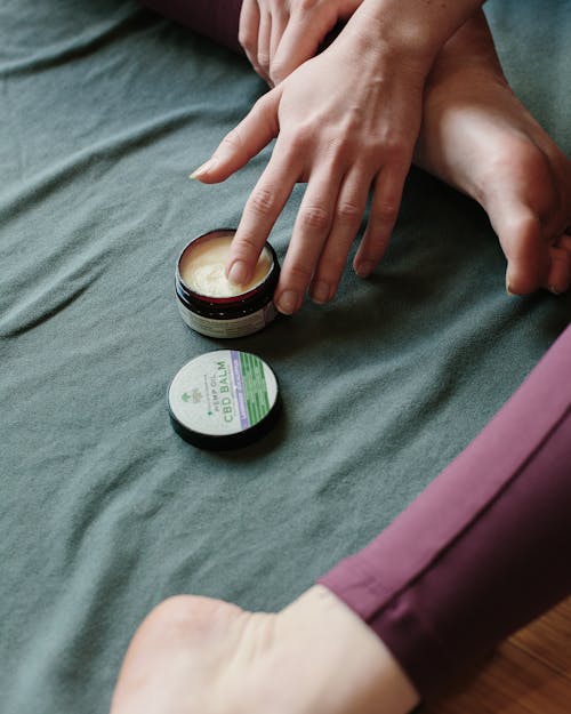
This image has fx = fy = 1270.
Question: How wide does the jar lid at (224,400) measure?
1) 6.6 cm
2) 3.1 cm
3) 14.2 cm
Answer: 1

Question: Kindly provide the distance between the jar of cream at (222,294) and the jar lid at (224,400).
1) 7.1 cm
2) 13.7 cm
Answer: 1

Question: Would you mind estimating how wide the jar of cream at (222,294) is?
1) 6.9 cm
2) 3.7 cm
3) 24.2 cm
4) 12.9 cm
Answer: 1

